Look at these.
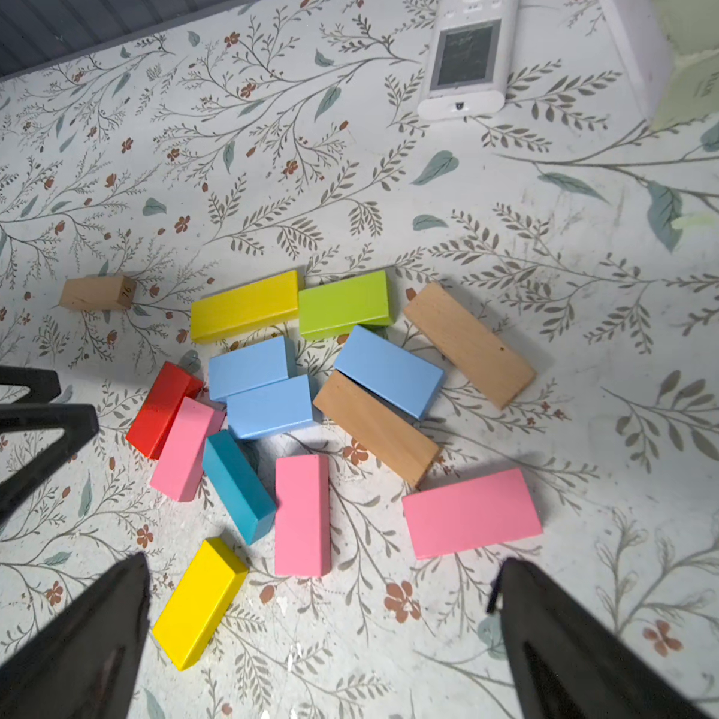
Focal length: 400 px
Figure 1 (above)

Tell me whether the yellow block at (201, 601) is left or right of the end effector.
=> I'm going with left.
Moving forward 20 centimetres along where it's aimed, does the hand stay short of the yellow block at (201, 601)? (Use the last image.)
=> no
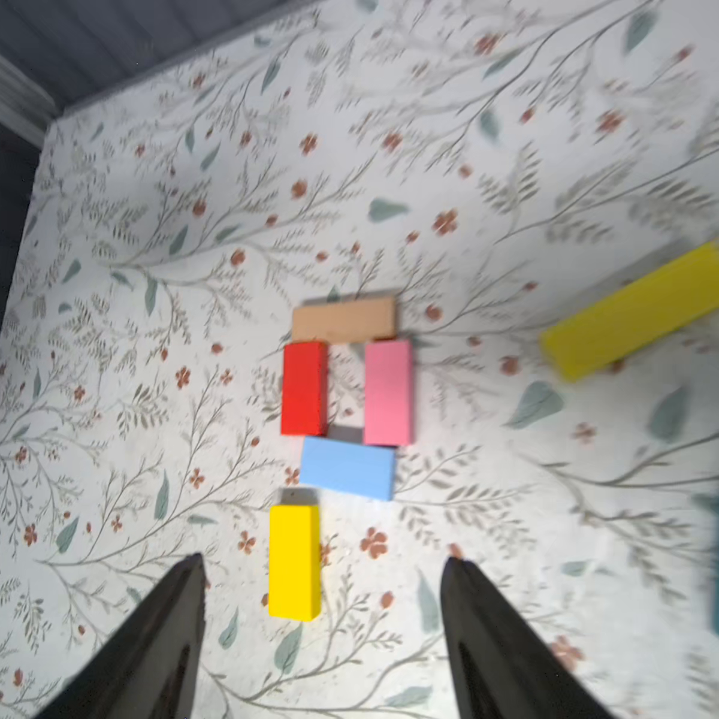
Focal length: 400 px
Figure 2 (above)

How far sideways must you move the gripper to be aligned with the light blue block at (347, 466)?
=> It comes to 1.0 centimetres to the right.
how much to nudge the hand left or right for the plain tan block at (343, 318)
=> 0.8 centimetres to the right, more or less.
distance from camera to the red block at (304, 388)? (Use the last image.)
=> I'd say 27.8 centimetres.
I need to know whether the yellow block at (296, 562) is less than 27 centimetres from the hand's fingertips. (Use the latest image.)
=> yes
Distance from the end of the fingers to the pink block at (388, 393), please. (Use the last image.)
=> Approximately 16.4 centimetres.
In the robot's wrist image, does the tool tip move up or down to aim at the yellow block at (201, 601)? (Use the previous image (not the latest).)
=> Shift down.
